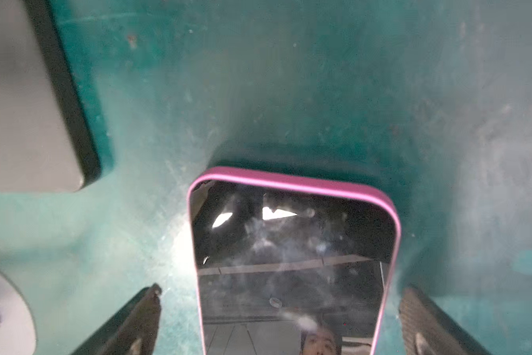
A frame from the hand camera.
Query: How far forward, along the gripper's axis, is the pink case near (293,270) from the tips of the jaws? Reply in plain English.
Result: About 0.3 inches, forward only.
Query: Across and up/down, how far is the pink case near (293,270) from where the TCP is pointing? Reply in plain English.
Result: Move the gripper 0.2 inches to the right and 0.3 inches up.
